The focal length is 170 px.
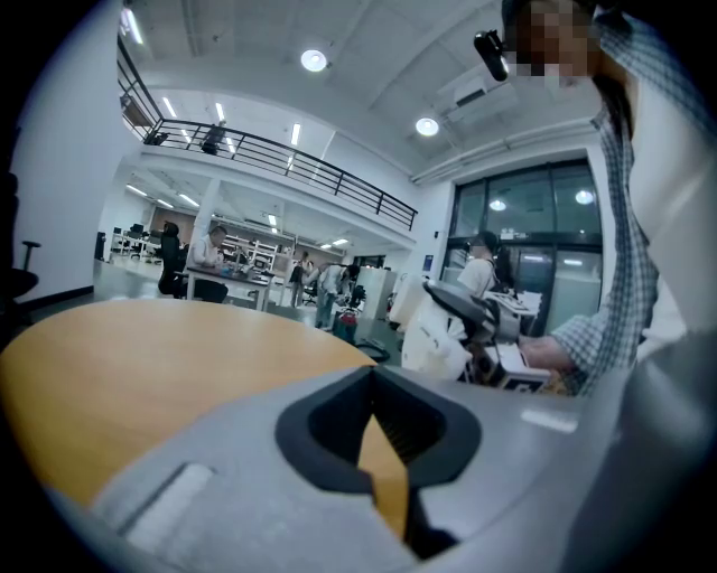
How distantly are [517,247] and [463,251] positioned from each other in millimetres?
1190

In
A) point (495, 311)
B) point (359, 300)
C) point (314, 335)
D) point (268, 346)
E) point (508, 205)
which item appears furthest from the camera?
point (359, 300)

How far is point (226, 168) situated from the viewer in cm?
222.0

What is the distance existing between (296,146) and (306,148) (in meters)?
0.238

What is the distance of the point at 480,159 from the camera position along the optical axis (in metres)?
2.905

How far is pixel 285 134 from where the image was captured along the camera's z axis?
2.915 metres

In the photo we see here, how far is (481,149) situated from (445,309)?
181.97 inches

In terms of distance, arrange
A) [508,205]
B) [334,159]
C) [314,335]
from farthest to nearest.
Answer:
1. [334,159]
2. [508,205]
3. [314,335]

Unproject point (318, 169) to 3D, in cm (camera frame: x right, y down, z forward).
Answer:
(-92.0, -251.9, 318.7)

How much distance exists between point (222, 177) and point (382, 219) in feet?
11.127

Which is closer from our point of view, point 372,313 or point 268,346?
point 268,346

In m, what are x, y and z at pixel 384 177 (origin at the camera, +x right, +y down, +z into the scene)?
(0.607, -2.798, 3.910)

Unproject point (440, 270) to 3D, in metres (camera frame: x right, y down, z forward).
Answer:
(1.887, -0.363, 3.789)

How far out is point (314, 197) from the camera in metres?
3.073

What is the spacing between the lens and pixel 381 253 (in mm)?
5156

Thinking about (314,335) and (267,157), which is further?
(267,157)

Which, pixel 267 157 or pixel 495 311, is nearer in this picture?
pixel 495 311

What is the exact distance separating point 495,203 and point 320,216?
12.671ft

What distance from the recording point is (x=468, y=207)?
11.364ft

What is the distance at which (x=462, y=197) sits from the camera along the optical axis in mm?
3638

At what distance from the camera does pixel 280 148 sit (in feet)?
9.181

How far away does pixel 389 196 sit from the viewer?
154.02 inches

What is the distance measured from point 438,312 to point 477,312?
4.8cm
